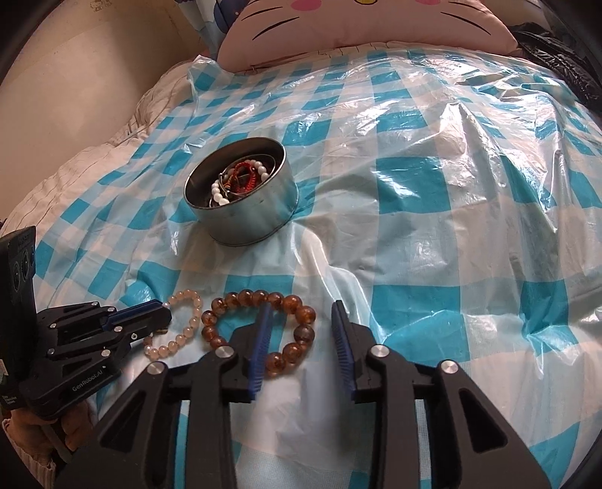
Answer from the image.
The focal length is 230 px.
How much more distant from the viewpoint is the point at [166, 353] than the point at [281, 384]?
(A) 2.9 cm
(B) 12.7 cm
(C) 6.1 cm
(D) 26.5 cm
A
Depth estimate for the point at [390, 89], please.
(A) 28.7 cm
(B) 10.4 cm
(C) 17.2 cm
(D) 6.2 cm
A
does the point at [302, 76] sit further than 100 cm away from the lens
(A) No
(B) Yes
A
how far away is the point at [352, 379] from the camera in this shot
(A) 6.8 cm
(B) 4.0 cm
A
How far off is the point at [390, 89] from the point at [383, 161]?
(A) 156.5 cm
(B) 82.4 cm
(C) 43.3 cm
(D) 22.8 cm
D
